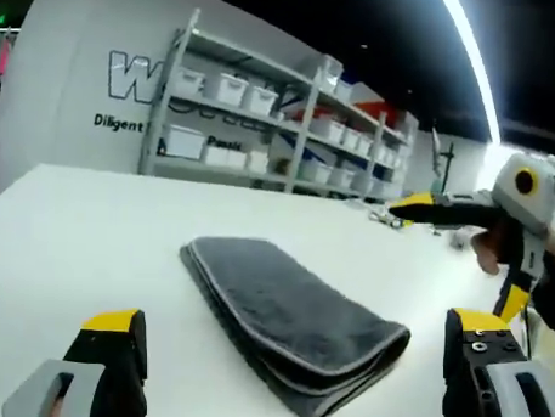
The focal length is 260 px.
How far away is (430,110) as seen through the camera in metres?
4.340

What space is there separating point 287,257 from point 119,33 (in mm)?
2705

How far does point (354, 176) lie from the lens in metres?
3.929

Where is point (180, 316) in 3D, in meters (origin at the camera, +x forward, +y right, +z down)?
(0.260, -0.111, 0.123)

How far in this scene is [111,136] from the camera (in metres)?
2.077

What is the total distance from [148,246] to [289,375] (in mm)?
318

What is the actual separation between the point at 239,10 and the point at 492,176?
5.706 meters

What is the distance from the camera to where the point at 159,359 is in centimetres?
18.9

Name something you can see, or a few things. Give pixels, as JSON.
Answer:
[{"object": "white table", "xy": [45, 261]}]

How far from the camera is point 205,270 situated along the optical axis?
0.340 meters

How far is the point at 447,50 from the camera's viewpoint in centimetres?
226.7

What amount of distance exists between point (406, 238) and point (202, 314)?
0.939 metres

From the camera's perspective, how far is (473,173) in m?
4.468

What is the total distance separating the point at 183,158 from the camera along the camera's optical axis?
2.249 meters

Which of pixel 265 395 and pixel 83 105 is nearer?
pixel 265 395

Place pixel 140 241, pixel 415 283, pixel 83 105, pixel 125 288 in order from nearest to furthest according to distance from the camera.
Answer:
pixel 125 288 < pixel 140 241 < pixel 415 283 < pixel 83 105

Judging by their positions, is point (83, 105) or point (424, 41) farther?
point (424, 41)

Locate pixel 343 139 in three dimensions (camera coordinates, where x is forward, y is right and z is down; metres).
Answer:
(3.280, 0.871, -0.924)
